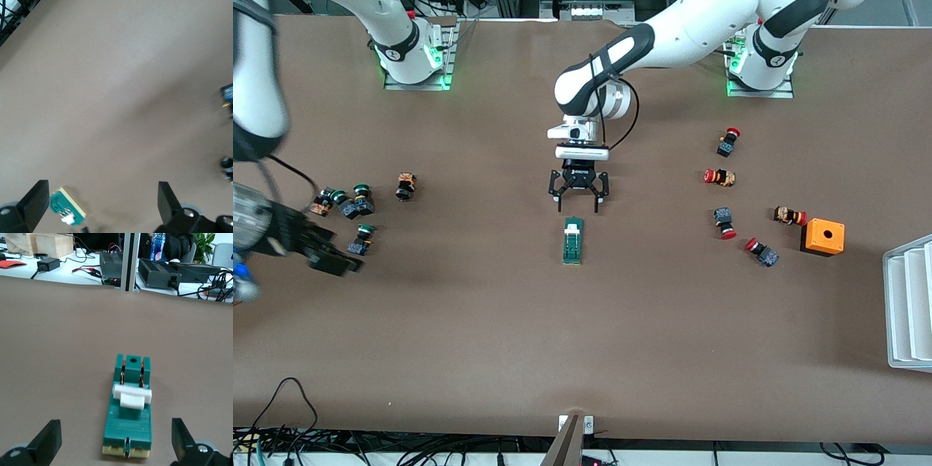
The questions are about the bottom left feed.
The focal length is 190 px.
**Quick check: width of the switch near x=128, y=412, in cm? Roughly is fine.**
4 cm

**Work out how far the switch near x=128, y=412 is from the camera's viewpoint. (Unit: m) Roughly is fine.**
0.18 m

